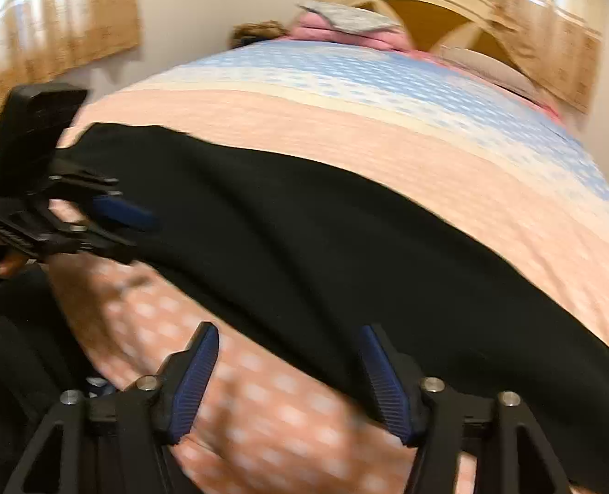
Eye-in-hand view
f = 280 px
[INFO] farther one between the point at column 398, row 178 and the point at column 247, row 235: point at column 398, row 178
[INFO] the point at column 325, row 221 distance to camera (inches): 8.5
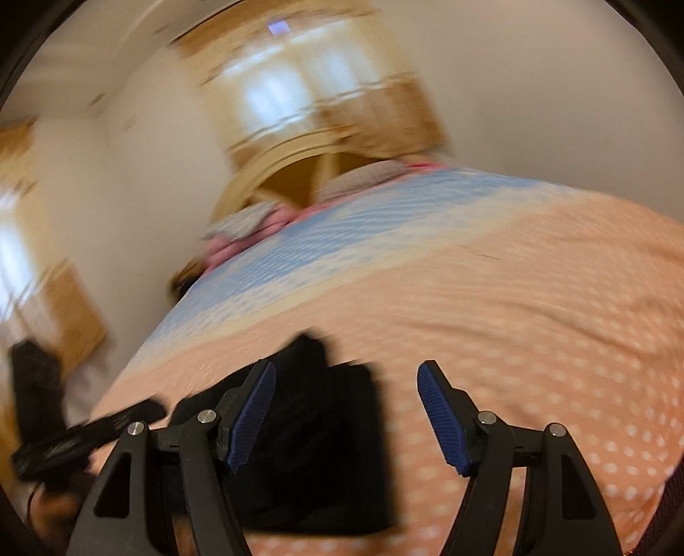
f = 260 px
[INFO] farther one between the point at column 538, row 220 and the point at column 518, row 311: point at column 538, row 220
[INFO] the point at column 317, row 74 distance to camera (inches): 55.1
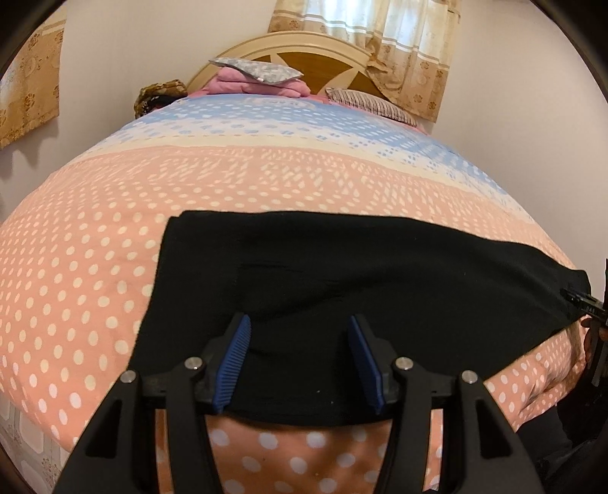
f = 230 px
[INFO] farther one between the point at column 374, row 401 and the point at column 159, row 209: point at column 159, row 209
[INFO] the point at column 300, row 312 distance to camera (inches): 5.2
